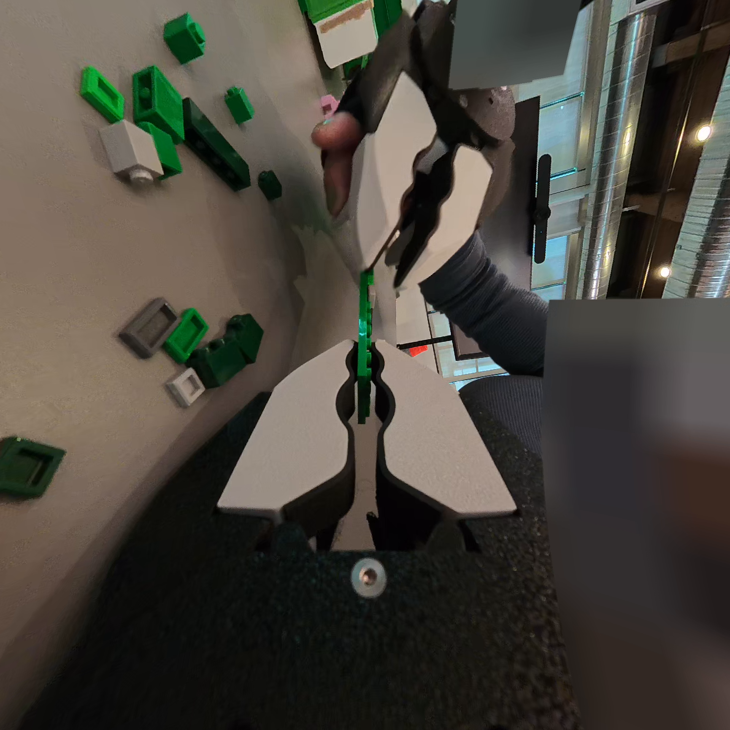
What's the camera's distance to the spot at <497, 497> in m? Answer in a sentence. The distance between the lens and the spot at <497, 497> is 0.066 m.
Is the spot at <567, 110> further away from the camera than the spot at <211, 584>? yes
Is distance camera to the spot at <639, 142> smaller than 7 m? yes
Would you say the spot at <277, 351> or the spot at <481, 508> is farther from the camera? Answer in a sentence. As for the spot at <277, 351> and the spot at <481, 508>, the farther away is the spot at <277, 351>.
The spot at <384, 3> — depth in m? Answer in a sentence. From where the picture was taken, the spot at <384, 3> is about 0.559 m away.
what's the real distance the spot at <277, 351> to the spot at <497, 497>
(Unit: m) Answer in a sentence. The distance of the spot at <277, 351> from the spot at <497, 497> is about 0.109 m.
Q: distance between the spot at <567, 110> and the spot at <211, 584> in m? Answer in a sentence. Between the spot at <567, 110> and the spot at <211, 584>, the distance is 5.072 m.
